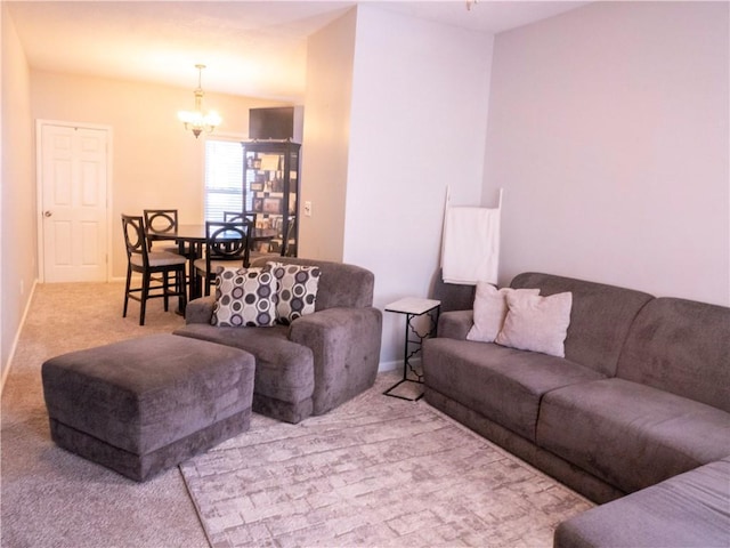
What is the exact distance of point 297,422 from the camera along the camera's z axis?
9.71ft

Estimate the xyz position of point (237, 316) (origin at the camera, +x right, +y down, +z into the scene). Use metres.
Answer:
(-0.80, 0.27, 3.32)

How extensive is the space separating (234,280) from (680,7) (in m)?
2.98

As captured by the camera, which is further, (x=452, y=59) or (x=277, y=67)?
(x=277, y=67)

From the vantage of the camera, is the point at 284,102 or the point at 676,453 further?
the point at 284,102

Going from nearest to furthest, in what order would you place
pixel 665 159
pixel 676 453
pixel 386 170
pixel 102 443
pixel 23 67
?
pixel 676 453, pixel 102 443, pixel 665 159, pixel 386 170, pixel 23 67

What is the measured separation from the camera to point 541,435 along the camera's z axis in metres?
2.51

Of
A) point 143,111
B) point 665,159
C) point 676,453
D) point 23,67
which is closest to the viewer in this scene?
point 676,453

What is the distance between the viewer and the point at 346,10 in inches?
142

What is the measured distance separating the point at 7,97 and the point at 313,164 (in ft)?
7.43

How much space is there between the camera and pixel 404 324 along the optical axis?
13.3 feet

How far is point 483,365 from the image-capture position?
2.86 meters

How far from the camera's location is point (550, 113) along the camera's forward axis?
360 cm

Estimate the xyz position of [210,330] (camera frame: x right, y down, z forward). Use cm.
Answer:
(-95, 35, 322)

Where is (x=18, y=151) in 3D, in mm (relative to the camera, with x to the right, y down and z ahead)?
(-3053, -1081, 4637)

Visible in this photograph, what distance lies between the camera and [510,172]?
13.0 ft

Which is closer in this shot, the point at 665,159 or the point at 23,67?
the point at 665,159

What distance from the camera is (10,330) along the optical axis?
12.7ft

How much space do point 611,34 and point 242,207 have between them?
514 cm

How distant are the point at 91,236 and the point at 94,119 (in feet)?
4.74

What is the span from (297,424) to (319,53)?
109 inches

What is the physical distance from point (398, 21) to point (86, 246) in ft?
16.4

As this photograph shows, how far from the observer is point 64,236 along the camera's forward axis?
653 centimetres
